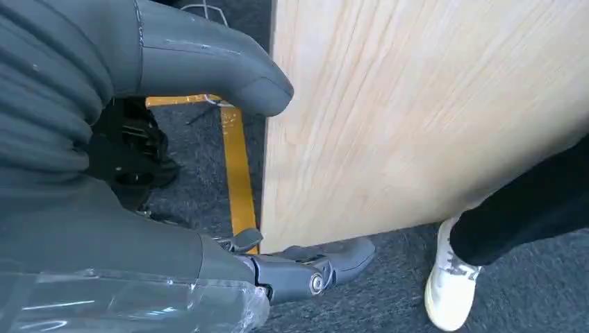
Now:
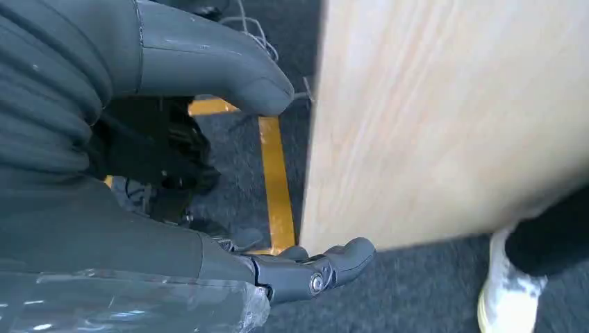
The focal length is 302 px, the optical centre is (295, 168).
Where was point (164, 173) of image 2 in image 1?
[118, 168]
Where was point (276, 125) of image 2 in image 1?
[238, 117]
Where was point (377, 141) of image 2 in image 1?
[329, 141]
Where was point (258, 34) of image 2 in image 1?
[221, 20]
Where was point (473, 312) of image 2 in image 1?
[421, 295]
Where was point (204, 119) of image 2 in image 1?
[163, 112]
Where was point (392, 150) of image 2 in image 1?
[344, 148]
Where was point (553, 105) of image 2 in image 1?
[485, 110]
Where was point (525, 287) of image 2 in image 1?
[465, 271]
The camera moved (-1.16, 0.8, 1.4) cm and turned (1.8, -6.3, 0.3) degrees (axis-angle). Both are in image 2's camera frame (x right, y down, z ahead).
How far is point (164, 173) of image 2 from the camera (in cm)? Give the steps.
Match in image 1: (118, 168)
Lens distortion: small
Without the rotation = (118, 168) rotated by (-1.8, 6.3, -0.3) degrees = (160, 178)
Parallax in y = 178 - 173 = 5 px, too small to triangulate
Depth by eye: about 37.9 cm
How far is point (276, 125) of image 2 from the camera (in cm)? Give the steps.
Match in image 1: (238, 117)
Lens distortion: small
Without the rotation = (238, 117) rotated by (-1.8, 6.3, -0.3) degrees = (272, 128)
Parallax in x = 272 - 276 = -4 px, too small to triangulate
Depth by eye: about 92.4 cm
